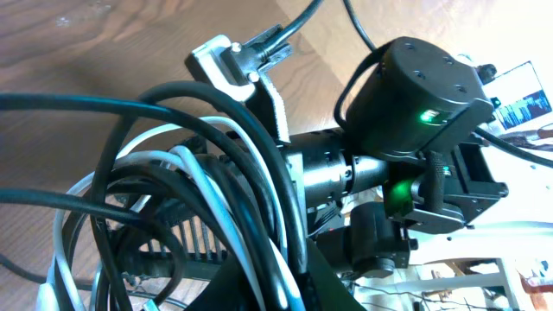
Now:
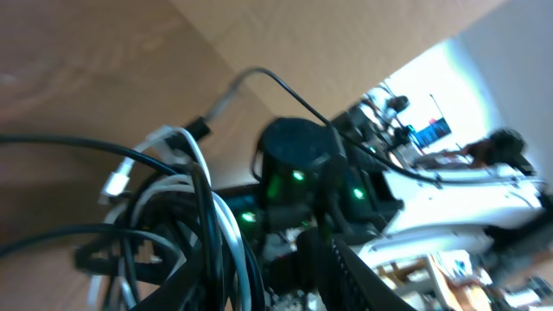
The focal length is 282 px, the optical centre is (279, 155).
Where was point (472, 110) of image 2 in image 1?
out of view
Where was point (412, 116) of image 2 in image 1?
[499, 88]
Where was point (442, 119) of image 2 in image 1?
[541, 92]
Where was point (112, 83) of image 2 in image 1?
[166, 30]
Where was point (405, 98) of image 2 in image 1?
[492, 66]
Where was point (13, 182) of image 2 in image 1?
[64, 124]
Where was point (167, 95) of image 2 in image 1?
hidden
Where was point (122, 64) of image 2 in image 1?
[176, 11]
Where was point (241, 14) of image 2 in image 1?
out of view
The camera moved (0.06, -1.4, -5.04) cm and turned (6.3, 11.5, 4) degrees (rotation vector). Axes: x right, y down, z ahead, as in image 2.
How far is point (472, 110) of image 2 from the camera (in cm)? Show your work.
In image 1: out of view, so can't triangulate
Depth by eye: about 309.0 cm
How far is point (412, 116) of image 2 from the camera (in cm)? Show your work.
In image 1: (499, 88)
Lens distortion: small
Corrected for the turn = (499, 88) rotated by (-6.3, -11.5, -4) degrees = (413, 115)
Parallax in x = 413 - 412 = 1 px, too small to triangulate
Depth by eye: about 328.3 cm
